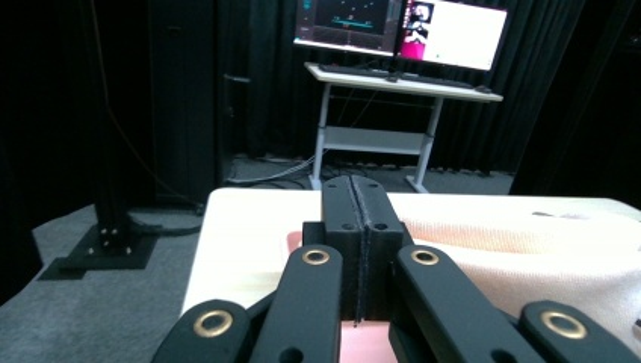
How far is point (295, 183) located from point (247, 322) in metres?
2.151

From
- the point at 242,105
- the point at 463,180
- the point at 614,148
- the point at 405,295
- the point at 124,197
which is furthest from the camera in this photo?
the point at 463,180

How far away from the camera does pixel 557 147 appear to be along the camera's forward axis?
1556mm

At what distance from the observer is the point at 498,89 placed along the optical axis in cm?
244.7

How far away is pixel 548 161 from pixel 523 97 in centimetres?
113.0

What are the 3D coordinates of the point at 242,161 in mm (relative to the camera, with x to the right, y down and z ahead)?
(-571, -152, 2408)

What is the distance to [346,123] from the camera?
2.301m

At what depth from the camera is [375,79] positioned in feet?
5.822

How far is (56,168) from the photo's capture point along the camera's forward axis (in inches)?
44.83

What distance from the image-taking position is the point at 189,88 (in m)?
1.425

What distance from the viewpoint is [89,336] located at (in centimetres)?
102.8

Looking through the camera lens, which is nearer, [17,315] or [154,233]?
[17,315]

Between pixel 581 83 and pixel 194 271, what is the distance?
1765 mm

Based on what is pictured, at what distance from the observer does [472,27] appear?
6.331 ft

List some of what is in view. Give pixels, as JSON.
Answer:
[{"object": "cloth", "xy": [528, 242]}]

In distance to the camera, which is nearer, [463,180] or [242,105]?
[242,105]

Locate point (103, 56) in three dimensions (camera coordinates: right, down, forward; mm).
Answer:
(-773, -445, 1159)

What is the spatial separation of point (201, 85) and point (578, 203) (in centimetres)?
137.1
